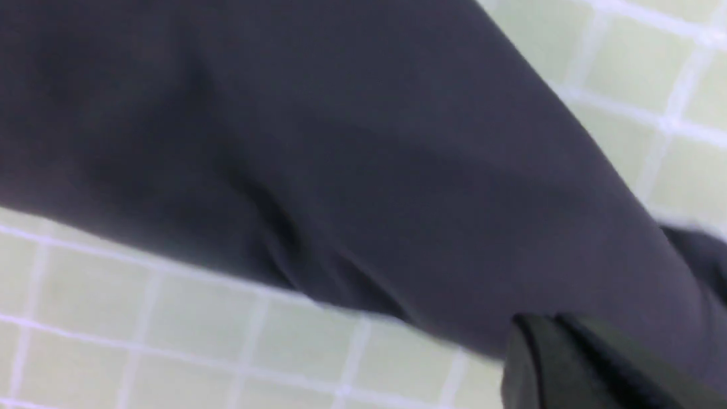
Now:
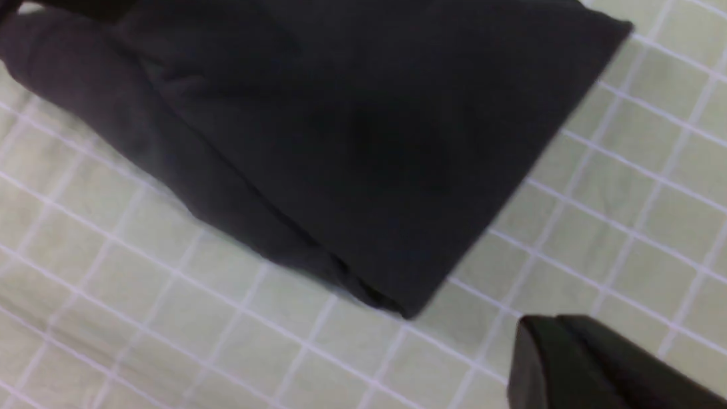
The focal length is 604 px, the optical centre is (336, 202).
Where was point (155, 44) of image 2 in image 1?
out of view
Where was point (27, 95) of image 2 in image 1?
out of view
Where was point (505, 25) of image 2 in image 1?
out of view
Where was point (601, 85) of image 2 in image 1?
out of view
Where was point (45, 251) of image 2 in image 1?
out of view
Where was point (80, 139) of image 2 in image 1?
out of view
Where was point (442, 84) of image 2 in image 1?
out of view
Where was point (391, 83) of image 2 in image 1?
out of view
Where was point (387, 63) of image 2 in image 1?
out of view
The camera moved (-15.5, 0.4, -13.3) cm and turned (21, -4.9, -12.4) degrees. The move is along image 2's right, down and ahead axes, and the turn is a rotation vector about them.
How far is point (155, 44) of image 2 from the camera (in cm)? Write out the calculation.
Same point in image 1: out of view, so can't triangulate
Depth ~ 34.9 cm
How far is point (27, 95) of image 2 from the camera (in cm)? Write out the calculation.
Same point in image 1: out of view, so can't triangulate
Depth ~ 40.1 cm
